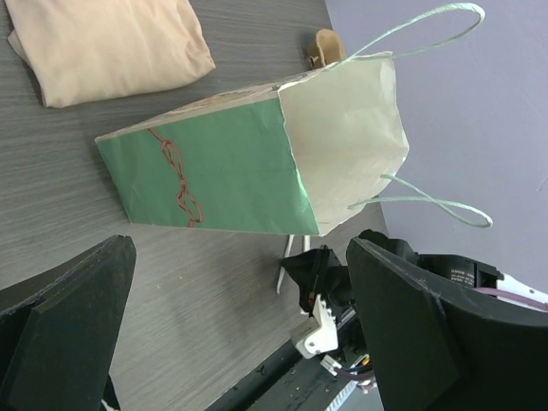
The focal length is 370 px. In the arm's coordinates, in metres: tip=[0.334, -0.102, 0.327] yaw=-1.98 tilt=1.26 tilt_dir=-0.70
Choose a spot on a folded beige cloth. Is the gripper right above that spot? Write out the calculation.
Folded beige cloth: pixel (100, 27)
Spot straight below the gripper: (34, 275)
Error right in the image ≈ 0.023 m
Error up in the image ≈ 0.284 m
Image right, in the arm's axes = (cos(yaw), sin(yaw)) = (cos(-1.98), sin(-1.98)) = (-0.398, -0.917)
Image up, in the arm's axes = (-sin(yaw), cos(yaw)) = (0.917, -0.398)
Move = error right · image right + error up · image up = 0.023 · (-0.398, -0.917) + 0.284 · (0.917, -0.398) = (0.251, -0.134) m
New position = tip + move = (0.334, -0.102) + (0.251, -0.134) = (0.585, -0.236) m
Distance to move = √(0.251² + (-0.134)²) = 0.285 m
Lined up (within 0.02 m)? 0.285 ≥ 0.02, so no
